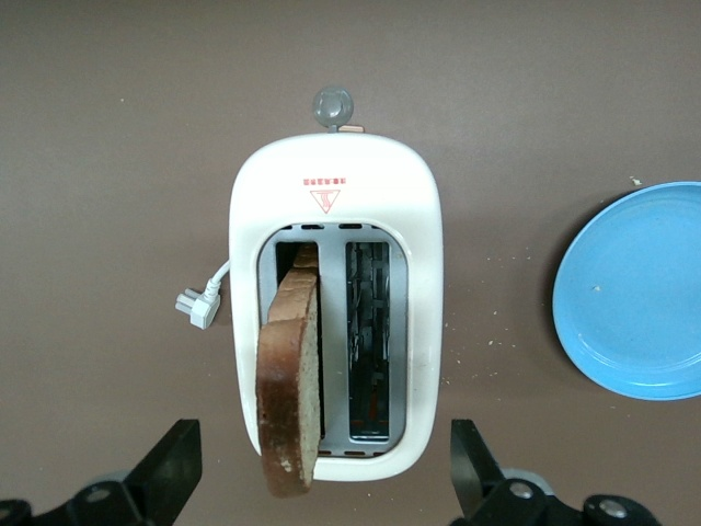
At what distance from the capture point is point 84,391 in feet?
1.515

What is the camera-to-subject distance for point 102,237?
1.391 feet

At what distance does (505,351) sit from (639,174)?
0.199 m

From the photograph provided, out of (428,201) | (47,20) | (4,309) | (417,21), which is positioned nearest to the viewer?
(428,201)

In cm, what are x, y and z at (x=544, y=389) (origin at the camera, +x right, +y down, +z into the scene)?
(19.0, 12.1, 42.0)

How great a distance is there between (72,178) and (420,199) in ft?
1.195

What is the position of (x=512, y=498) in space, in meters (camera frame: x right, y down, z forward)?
(0.038, 0.055, 0.100)

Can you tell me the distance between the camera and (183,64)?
384 mm

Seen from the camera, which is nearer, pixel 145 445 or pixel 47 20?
pixel 47 20

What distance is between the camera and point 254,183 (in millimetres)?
240

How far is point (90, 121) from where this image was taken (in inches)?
15.80

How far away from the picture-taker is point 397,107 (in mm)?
378

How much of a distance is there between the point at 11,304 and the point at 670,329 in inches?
26.07

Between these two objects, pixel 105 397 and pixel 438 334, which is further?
pixel 105 397

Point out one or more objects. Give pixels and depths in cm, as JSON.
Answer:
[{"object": "white toaster", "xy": [426, 219], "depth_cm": 23.9}, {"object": "blue plate", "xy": [635, 296], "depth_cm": 38.9}]

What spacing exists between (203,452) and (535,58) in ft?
1.676

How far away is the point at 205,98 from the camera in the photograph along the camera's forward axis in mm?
389

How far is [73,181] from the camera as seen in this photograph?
41.5 centimetres
